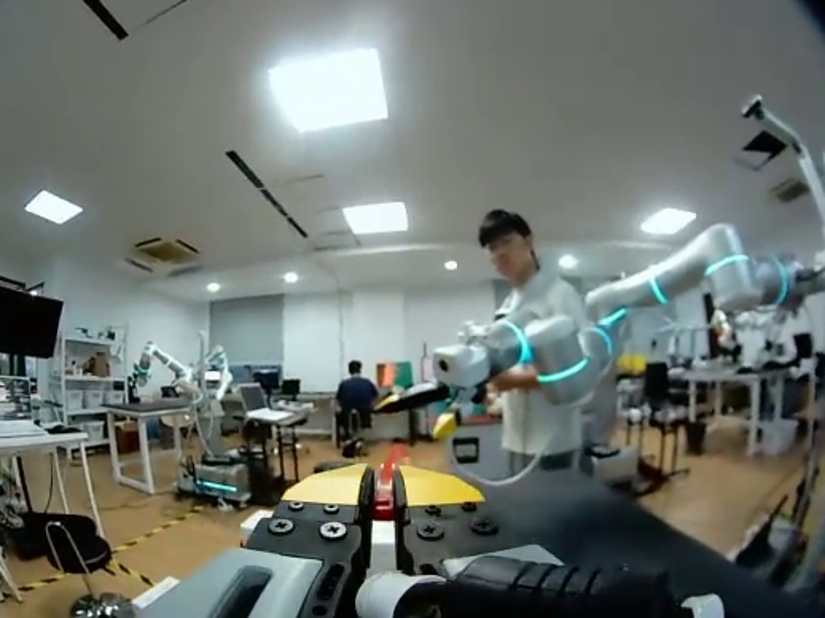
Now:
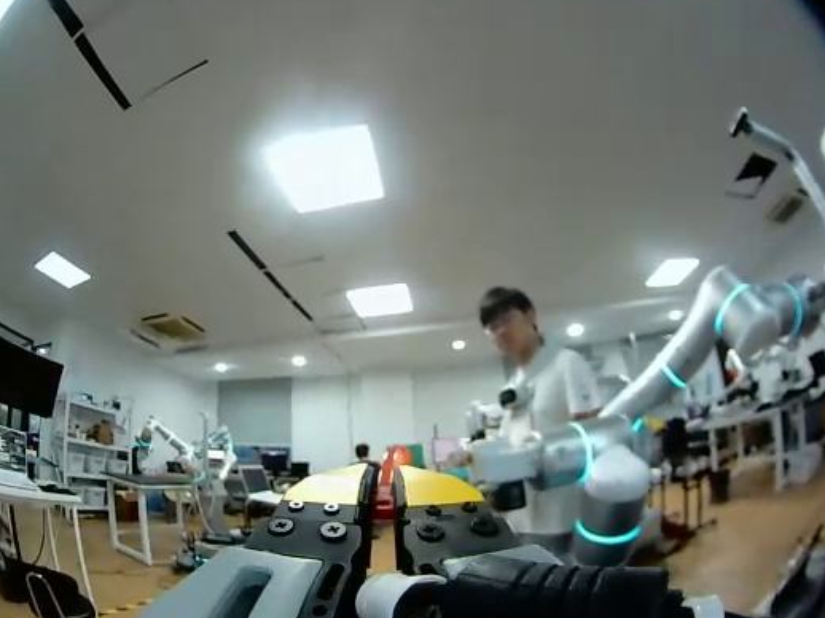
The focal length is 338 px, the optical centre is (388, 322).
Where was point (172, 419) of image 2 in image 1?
[168, 342]
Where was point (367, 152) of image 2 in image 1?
[373, 74]
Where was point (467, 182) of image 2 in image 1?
[472, 109]
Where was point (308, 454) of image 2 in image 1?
[299, 371]
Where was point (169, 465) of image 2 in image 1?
[163, 391]
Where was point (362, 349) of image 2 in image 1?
[355, 266]
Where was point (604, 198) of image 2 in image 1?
[608, 139]
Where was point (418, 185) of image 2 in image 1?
[422, 108]
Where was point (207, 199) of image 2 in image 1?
[206, 121]
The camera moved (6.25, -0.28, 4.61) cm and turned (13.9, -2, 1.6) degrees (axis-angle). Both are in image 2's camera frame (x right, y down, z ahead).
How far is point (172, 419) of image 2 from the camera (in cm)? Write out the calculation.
In image 1: (168, 342)
Lens distortion: too large to triangulate
Depth ≈ 464.1 cm
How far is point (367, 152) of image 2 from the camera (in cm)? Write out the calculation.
In image 1: (373, 74)
Lens distortion: too large to triangulate
Depth ≈ 170.6 cm
